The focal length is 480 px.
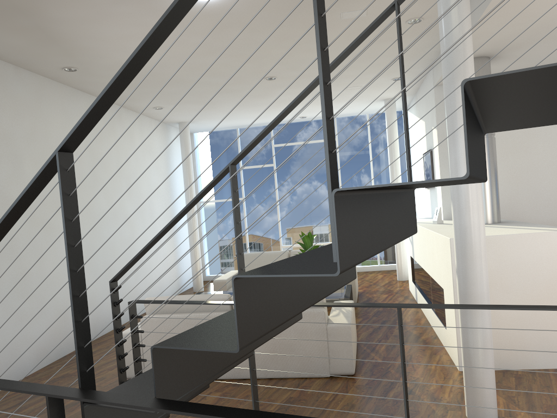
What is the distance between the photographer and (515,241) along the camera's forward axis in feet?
9.71

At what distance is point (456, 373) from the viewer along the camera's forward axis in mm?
3020

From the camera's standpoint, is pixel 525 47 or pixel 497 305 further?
pixel 525 47

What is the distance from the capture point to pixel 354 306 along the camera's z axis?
6.43 feet

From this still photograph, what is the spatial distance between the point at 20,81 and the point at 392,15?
9.56 feet

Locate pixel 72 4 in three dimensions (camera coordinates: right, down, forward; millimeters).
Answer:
(-1199, -1266, 2808)

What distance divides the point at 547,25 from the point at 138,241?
14.8ft

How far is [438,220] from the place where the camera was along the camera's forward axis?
14.6 ft

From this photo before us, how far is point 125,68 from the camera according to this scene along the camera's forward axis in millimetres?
1141

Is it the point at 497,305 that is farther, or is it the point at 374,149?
the point at 374,149

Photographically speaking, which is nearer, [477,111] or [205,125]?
[477,111]

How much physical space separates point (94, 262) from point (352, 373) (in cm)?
285

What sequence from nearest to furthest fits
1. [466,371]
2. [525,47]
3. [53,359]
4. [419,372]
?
1. [466,371]
2. [419,372]
3. [525,47]
4. [53,359]

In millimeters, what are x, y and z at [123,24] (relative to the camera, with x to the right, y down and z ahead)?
(-1017, -1294, 3170)

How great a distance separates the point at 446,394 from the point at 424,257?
1.72 metres

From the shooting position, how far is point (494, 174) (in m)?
3.94

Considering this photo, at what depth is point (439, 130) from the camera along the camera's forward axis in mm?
4879

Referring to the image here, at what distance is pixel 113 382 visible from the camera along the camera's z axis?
133 inches

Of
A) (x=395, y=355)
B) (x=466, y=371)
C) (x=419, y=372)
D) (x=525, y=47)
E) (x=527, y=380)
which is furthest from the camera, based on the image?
(x=525, y=47)

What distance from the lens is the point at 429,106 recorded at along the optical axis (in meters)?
5.23

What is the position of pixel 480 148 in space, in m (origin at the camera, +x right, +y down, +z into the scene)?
(0.53, -0.19, 1.27)

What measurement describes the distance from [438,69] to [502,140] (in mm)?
925

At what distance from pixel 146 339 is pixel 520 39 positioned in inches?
135
